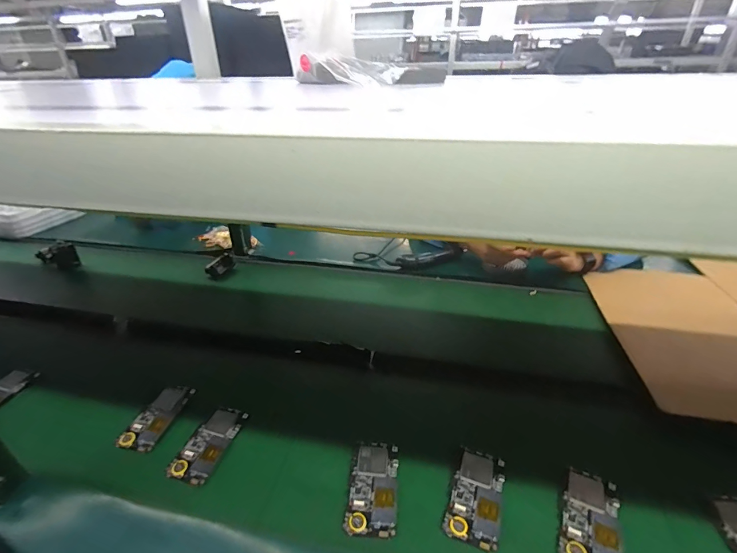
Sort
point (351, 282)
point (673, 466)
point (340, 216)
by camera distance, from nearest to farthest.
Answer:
1. point (340, 216)
2. point (673, 466)
3. point (351, 282)

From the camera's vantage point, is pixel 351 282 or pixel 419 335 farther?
pixel 351 282

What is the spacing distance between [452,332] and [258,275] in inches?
21.61

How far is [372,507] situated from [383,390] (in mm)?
215

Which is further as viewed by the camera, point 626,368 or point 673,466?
point 626,368

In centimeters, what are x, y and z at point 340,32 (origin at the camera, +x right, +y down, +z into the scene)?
(-4.7, -40.7, 61.7)

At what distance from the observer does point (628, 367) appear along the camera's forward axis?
662 mm

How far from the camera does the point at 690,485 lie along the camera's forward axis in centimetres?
49.7

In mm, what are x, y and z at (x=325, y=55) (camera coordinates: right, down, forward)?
(-67, -344, 574)

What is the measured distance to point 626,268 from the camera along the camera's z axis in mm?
990

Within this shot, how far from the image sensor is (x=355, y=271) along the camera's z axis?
1.016m

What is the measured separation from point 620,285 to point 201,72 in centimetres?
108.2

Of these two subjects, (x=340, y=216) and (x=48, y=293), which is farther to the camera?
(x=48, y=293)

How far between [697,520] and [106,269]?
135.9 cm

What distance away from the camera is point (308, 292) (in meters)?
1.010

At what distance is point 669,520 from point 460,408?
0.288 m

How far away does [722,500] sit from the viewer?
475mm

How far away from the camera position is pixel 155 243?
1.453 m

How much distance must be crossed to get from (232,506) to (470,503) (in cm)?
31.6

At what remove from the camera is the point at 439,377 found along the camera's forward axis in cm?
67.2

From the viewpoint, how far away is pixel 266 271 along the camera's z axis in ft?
3.339

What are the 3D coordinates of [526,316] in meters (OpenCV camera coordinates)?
(0.354, 0.090, 0.836)

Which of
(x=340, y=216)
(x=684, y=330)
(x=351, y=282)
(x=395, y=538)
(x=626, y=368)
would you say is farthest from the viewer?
(x=351, y=282)
